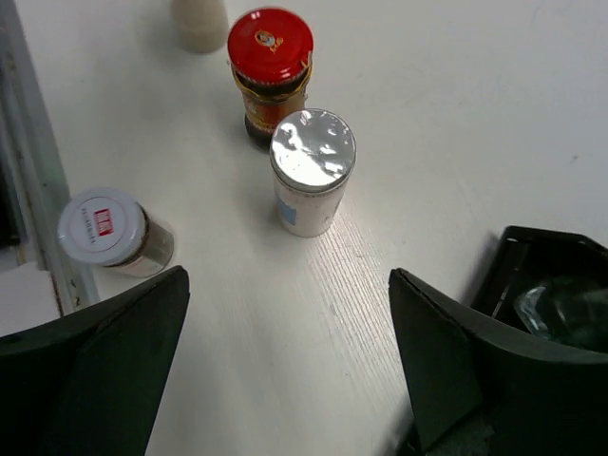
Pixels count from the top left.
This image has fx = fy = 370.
> sideways move needed to align with the red-lidded jar located at (271, 38)?
It's 2.0 cm left.
> Suppose you drive the end effector forward by 52 cm. Would you still come up short of the red-lidded jar located at (271, 38)? (Y/N)
N
